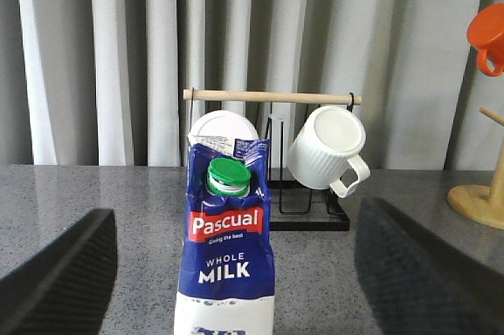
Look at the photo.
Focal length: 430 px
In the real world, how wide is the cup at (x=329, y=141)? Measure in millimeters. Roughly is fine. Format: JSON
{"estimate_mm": 98}
